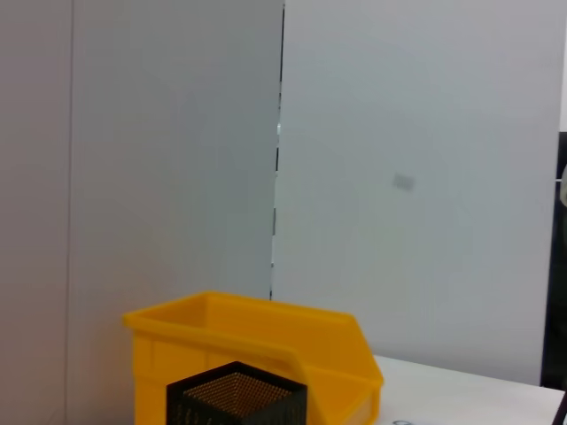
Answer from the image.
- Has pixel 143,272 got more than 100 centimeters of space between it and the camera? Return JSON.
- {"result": false}
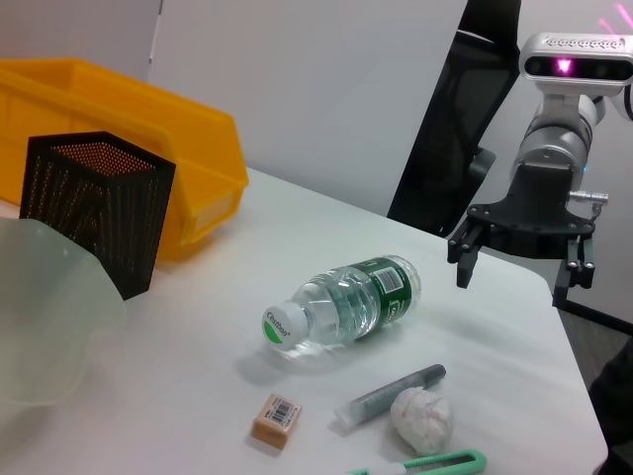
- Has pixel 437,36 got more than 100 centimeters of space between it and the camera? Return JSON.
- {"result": false}
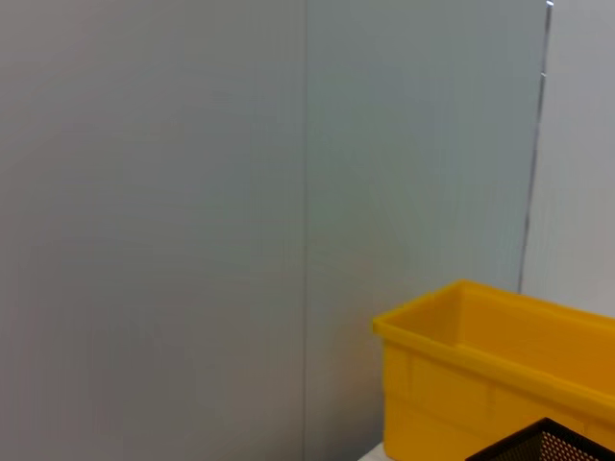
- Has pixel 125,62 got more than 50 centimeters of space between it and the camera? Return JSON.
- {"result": false}
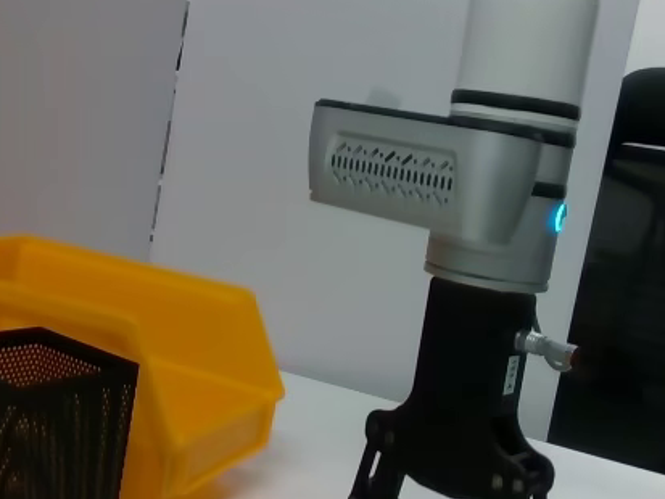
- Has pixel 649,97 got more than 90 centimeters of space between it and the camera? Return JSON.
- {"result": true}
